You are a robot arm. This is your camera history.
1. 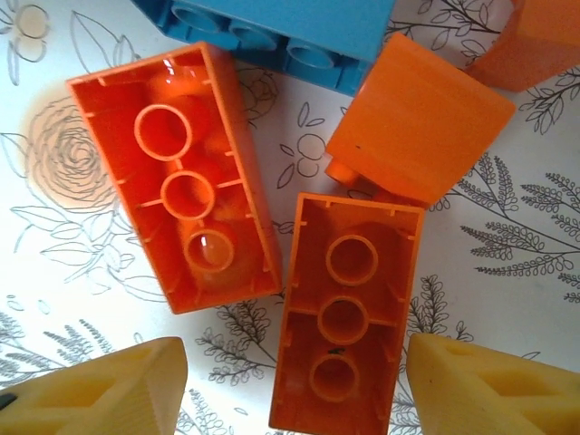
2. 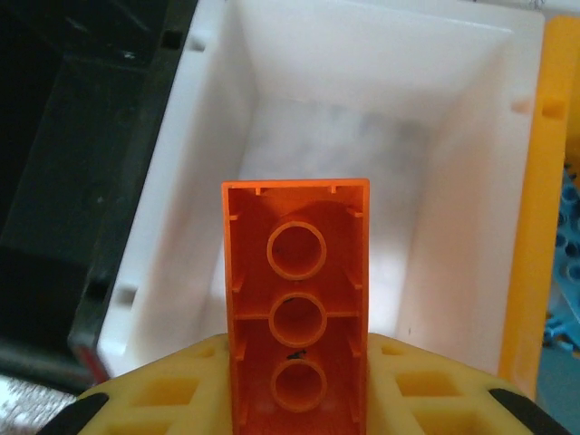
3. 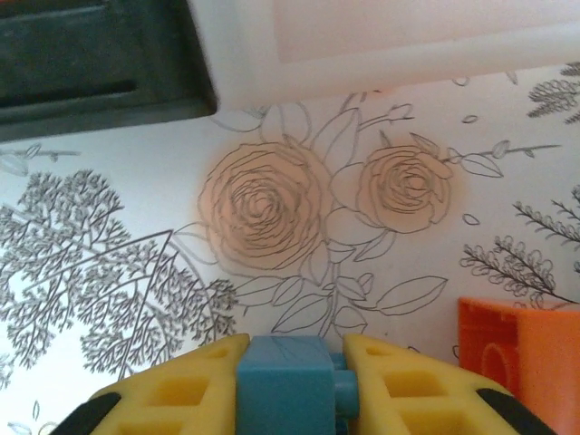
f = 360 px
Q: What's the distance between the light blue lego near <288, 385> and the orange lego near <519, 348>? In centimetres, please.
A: 4.6 centimeters
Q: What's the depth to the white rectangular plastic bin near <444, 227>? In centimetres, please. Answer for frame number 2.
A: 14.4 centimeters
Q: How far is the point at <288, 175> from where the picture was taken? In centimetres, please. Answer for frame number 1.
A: 11.1 centimeters
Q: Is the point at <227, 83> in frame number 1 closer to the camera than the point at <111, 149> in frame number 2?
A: Yes
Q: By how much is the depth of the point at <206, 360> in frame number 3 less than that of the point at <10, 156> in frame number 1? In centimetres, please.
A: 3.9 centimeters
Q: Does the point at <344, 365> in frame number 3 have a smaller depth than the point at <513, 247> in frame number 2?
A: Yes
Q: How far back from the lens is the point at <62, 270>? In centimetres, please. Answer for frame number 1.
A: 11.8 centimeters
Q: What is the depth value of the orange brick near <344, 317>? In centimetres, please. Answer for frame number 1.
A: 9.7 centimeters
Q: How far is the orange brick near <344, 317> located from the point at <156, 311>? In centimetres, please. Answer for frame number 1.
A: 6.3 centimeters
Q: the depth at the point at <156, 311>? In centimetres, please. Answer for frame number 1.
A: 11.7 centimeters
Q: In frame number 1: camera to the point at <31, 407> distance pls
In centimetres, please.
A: 6.0 centimeters
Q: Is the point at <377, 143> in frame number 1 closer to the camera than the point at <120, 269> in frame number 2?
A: Yes
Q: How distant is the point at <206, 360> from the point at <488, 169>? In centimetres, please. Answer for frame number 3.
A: 9.1 centimeters
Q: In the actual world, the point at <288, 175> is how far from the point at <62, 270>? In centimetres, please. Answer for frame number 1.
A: 8.3 centimeters
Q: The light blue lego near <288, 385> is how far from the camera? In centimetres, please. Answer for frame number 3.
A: 6.7 centimeters
